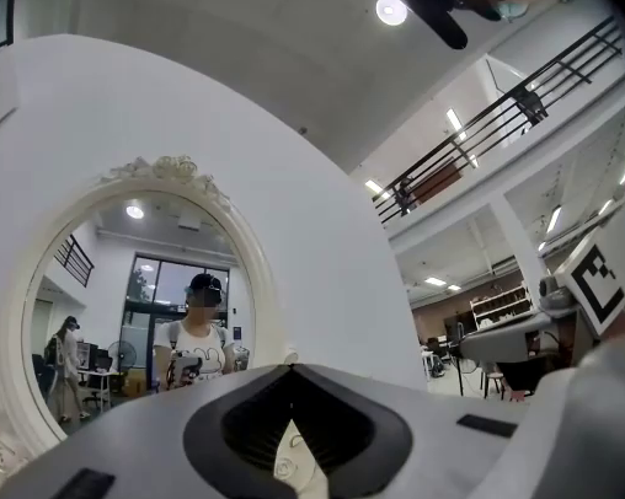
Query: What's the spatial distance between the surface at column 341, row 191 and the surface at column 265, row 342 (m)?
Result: I get 0.874 m.
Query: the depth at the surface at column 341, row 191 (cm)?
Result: The depth is 100.0 cm.
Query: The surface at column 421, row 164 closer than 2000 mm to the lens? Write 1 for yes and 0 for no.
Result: 0
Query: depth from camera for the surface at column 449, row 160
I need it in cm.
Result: It's 270.9 cm away.
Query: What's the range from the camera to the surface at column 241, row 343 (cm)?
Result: Roughly 32.7 cm from the viewpoint.
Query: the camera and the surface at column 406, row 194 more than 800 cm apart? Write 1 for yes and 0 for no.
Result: 0
